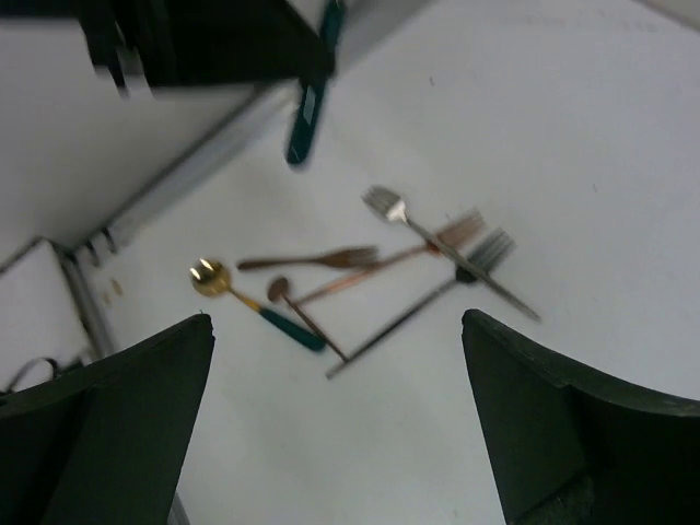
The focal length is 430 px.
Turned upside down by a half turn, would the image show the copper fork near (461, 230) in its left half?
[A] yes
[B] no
A
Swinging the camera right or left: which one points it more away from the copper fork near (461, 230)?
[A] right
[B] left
B
